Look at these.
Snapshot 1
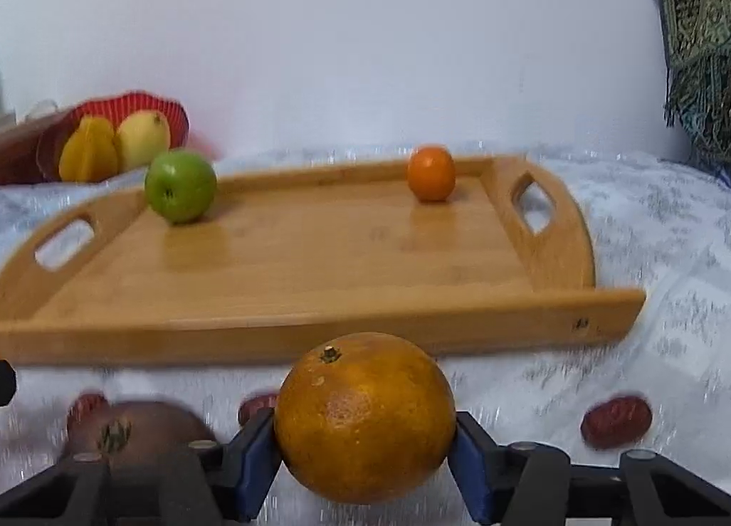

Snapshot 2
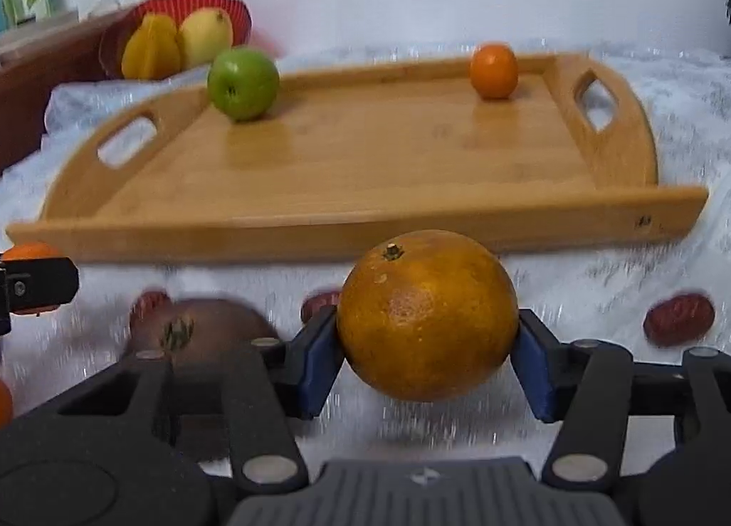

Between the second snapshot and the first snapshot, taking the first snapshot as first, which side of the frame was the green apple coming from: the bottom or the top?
The bottom

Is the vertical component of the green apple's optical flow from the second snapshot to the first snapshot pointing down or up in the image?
Down

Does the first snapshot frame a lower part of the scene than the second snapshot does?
No

